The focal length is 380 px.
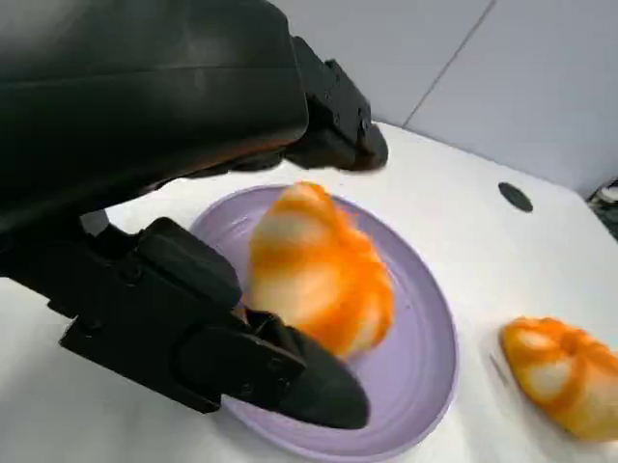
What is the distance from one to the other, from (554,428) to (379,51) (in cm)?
38.8

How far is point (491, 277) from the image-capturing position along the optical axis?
14.09 inches

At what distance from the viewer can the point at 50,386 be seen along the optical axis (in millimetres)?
181

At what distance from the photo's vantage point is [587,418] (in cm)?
25.0

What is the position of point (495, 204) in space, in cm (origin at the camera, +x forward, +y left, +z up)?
(44.6, -21.4, 3.3)

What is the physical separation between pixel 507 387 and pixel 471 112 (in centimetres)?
32.7

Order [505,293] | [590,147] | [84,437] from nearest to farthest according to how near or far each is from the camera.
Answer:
1. [84,437]
2. [505,293]
3. [590,147]

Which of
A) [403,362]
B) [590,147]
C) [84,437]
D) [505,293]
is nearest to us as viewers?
[84,437]

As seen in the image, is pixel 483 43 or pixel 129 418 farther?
pixel 483 43

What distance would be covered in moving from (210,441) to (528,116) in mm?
489

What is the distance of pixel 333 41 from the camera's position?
41.0 centimetres

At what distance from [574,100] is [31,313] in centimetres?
55.8

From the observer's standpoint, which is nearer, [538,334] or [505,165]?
[538,334]

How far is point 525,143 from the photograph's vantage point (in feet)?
1.628

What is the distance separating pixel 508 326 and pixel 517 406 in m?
0.060

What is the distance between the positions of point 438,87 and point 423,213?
16.9 centimetres

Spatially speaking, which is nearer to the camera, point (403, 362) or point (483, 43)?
point (403, 362)

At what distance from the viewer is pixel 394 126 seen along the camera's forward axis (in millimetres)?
487

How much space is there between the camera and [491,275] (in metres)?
0.361

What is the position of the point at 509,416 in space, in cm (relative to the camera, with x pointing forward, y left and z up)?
(26.7, -13.8, -13.1)

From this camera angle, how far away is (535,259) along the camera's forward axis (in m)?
0.404

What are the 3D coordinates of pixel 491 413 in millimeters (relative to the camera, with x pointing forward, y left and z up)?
(263, -124, -127)

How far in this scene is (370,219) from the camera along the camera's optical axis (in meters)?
0.296
